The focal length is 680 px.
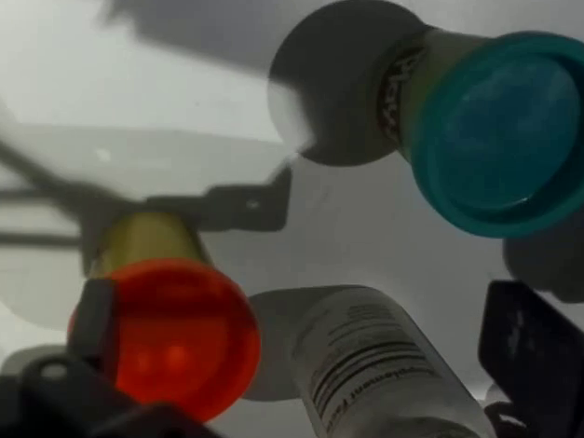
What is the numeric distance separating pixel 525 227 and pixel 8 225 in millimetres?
148

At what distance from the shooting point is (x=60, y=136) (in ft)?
0.650

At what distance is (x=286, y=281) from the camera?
241 millimetres

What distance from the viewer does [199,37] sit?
0.197 meters

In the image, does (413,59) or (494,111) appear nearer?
(494,111)

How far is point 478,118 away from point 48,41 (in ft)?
0.382

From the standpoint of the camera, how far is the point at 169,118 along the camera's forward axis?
20.5 centimetres

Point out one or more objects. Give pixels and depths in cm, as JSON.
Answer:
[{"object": "red-lidded tub", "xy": [175, 327], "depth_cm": 17.4}, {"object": "white bottle", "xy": [381, 377], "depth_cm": 20.3}]

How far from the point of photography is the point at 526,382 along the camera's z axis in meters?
0.151

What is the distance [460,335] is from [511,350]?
115mm

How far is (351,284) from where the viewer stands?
0.248m

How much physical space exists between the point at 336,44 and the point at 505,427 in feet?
0.520

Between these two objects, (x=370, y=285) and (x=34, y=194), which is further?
(x=370, y=285)

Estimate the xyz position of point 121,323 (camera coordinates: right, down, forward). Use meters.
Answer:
(-0.043, 0.027, 0.169)

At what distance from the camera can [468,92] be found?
0.170 meters

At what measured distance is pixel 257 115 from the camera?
212 millimetres

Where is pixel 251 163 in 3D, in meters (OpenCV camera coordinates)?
(-0.013, -0.018, 0.218)

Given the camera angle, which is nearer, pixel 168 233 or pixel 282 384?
pixel 168 233
